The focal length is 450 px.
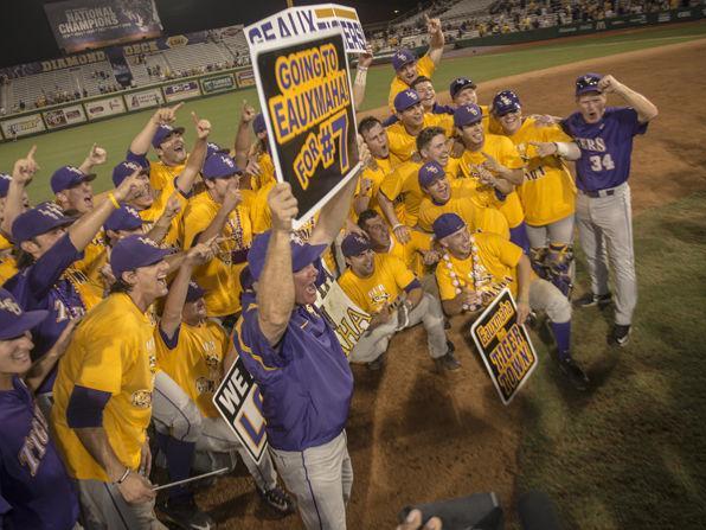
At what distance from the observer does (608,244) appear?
5328 millimetres

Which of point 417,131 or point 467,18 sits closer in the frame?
point 417,131

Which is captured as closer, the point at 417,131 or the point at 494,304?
the point at 494,304

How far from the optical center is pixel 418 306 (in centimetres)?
541

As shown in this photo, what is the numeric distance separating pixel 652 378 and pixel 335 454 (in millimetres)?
3631

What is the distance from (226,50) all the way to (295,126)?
58.0 meters

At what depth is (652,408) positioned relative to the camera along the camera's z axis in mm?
4333

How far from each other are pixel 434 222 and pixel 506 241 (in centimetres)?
84

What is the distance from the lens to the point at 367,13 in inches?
2327

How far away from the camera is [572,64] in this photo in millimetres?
21562

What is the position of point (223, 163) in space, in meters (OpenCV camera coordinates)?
(-1.55, -1.22, 5.43)

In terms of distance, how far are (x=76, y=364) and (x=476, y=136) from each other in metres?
5.00

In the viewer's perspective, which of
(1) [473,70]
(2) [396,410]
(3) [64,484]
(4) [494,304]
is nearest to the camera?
(3) [64,484]

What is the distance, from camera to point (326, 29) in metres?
2.38

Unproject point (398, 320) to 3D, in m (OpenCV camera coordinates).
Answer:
(0.54, 0.66, 5.34)

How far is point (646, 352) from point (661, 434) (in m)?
1.23

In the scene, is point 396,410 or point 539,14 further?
point 539,14

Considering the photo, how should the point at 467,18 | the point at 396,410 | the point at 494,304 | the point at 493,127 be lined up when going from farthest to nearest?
1. the point at 467,18
2. the point at 493,127
3. the point at 396,410
4. the point at 494,304

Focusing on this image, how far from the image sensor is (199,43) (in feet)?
173

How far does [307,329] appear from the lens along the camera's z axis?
2.85 meters

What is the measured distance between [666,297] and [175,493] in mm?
6131

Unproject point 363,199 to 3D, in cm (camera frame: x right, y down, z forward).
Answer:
(14, -91, 636)

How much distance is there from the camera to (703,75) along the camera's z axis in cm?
1544
